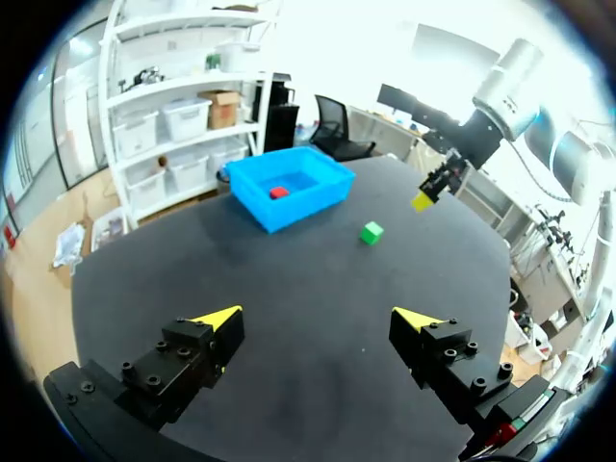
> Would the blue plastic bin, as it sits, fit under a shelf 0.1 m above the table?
yep
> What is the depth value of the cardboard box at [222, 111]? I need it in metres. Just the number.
1.048
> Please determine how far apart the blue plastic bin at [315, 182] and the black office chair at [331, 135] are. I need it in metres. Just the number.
1.389
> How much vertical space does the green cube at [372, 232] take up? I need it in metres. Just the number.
0.029
